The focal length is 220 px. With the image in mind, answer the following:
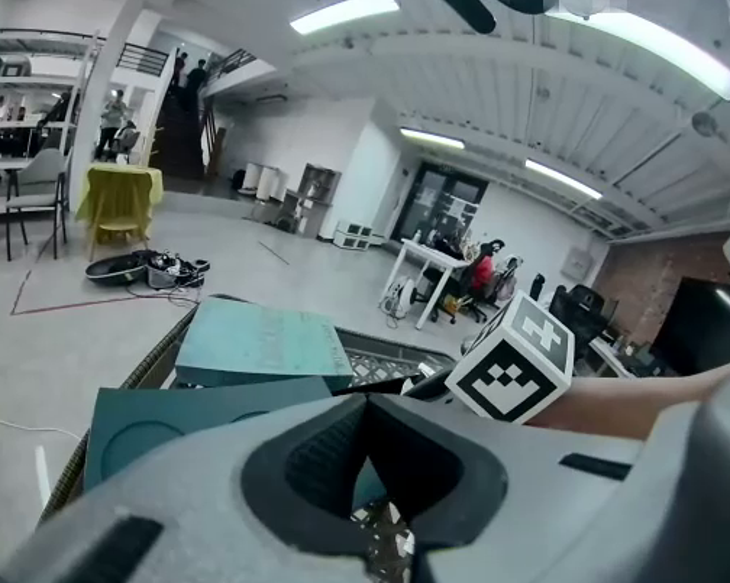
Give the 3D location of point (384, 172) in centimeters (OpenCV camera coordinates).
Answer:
(42.4, -257.1, 436.3)

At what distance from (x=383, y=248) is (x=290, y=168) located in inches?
117.33

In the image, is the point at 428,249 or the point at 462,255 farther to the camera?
the point at 462,255

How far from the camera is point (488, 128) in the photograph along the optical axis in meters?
2.680

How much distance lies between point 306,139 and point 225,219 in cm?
242.6

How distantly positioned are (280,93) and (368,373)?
6.207m

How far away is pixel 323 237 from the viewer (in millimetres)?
4066

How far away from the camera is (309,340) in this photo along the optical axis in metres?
0.353

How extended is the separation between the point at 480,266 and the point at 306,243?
282.8cm

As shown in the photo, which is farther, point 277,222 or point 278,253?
point 277,222

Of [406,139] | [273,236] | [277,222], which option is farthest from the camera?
[406,139]

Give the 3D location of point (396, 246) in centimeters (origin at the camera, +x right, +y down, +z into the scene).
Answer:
(82.0, -118.5, 564.9)

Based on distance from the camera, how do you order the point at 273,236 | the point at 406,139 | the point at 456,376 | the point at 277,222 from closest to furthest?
the point at 456,376, the point at 273,236, the point at 277,222, the point at 406,139

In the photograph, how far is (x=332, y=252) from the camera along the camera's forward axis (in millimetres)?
3638

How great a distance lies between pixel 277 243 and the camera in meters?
2.973

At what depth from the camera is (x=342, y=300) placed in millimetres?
2155

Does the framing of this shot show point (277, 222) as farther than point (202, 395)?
Yes

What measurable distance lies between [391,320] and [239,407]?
2.042 meters

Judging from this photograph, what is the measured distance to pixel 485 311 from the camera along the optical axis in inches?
153.07

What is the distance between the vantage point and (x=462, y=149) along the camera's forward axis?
361.7 centimetres

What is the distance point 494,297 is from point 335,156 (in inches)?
146.25

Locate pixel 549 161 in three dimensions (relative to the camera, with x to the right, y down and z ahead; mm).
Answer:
(2840, -1991, 2454)

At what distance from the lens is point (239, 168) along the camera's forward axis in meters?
5.202
